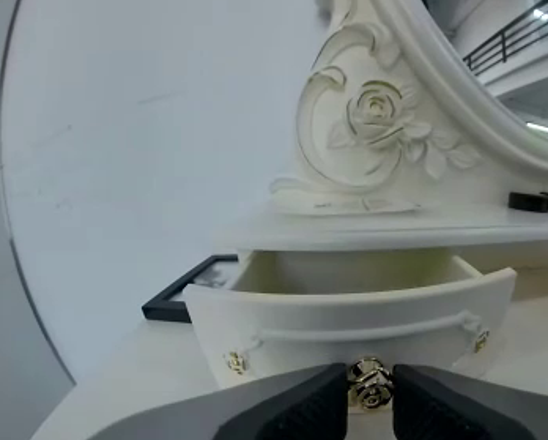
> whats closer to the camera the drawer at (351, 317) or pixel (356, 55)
the drawer at (351, 317)
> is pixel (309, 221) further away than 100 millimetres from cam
yep
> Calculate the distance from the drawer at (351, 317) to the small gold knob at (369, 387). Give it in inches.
around 1.3 inches
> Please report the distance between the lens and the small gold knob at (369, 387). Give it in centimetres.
around 8.4 centimetres
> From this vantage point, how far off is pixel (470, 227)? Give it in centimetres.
around 11.8 centimetres
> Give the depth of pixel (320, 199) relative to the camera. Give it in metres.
around 0.254 metres
